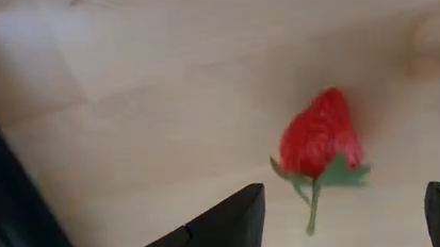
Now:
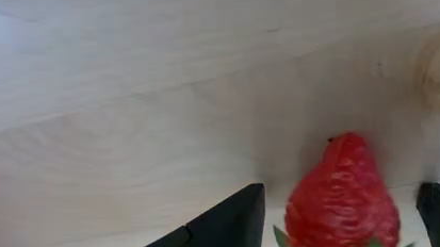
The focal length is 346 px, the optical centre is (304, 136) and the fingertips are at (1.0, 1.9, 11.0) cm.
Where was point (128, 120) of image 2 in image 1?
[192, 87]
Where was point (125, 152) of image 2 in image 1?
[189, 112]
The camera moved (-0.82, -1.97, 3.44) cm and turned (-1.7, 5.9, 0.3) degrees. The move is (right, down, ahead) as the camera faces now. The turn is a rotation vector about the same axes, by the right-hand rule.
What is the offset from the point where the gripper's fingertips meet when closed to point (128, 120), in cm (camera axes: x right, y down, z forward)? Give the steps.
In image 1: (192, 87)
Lens distortion: small
With the camera's turn undone = (192, 87) rotated by (1.7, -5.9, -0.3) degrees = (150, 75)
Disparity in y = 75 - 120 = -45 px
Pixels from centre = 75 - 136 = -61 px
Depth = (focal length × move down - pixels from centre × move ahead) / disparity = (346 × (-1.97) - (-61) × 3.44) / (-45) = (-681.62 - (-209.84)) / (-45) = -471.78 / (-45) = 10.5 cm
Right of the camera = (x - centre x) × depth / focal length = (128 - 304) × 10.5 / 346 = -5.3 cm
Down from the camera = (y - centre y) × depth / focal length = (120 - 136) × 10.5 / 346 = -0.5 cm
Offset = (right, down, depth) - fingertips = (-5.3, -0.5, 10.5) - (1.0, 1.9, 11.0) = (-6.3, -2.4, -0.5) cm
Between the fingers? no
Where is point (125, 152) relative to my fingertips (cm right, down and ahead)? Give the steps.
In image 1: (189, 112)
Lens distortion: small
With the camera's turn undone = (189, 112) rotated by (1.7, -5.9, -0.3) degrees = (147, 101)
Disparity in y = 101 - 152 = -51 px
Pixels from centre = 101 - 136 = -35 px
Depth = (focal length × move down - pixels from centre × move ahead) / disparity = (346 × (-1.97) - (-35) × 3.44) / (-51) = (-681.62 - (-120.4)) / (-51) = -561.22 / (-51) = 11.0 cm
Right of the camera = (x - centre x) × depth / focal length = (125 - 304) × 11.0 / 346 = -5.7 cm
Down from the camera = (y - centre y) × depth / focal length = (152 - 136) × 11.0 / 346 = 0.5 cm
Offset = (right, down, depth) - fingertips = (-5.7, 0.5, 11.0) - (1.0, 1.9, 11.0) = (-6.7, -1.4, 0.0) cm
Between the fingers? no
